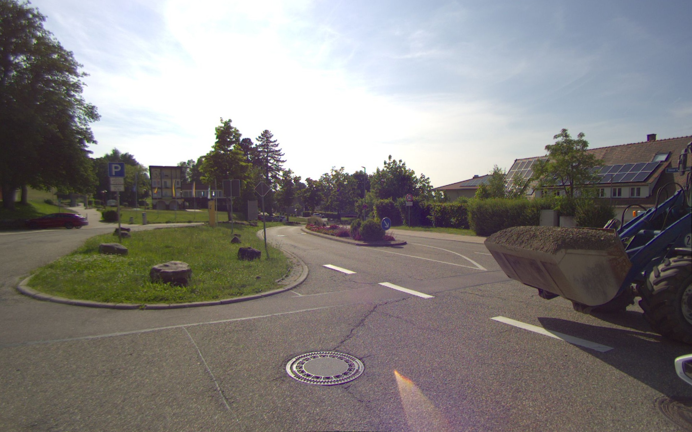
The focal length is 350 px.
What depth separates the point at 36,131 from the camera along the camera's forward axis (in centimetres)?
3592

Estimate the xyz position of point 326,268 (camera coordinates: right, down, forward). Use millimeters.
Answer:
(-589, 1273, 9352)

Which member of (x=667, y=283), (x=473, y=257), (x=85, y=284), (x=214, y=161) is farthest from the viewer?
(x=214, y=161)

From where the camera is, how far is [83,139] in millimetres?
38899

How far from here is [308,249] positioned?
1417 centimetres

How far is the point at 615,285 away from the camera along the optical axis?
420 centimetres

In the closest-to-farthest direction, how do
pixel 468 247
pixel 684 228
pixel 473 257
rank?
1. pixel 684 228
2. pixel 473 257
3. pixel 468 247

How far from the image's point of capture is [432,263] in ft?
34.8

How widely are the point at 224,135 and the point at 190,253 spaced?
28639 millimetres

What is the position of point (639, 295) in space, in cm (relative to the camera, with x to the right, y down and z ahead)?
(462, 118, 564)

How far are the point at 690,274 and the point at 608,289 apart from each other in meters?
1.03

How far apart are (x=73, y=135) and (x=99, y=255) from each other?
40332mm

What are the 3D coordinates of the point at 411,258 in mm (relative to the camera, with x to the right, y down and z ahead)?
(2042, 1251, 11634)

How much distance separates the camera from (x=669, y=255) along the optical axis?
4794 mm

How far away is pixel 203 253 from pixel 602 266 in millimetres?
9257

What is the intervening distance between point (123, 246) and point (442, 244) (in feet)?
39.3

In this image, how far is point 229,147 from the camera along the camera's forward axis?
35557 mm

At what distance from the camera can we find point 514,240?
520 cm

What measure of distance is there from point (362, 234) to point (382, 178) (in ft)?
95.9

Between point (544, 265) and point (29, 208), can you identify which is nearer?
point (544, 265)

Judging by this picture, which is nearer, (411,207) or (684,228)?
(684,228)

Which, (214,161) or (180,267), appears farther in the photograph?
(214,161)

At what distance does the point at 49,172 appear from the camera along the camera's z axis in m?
39.7
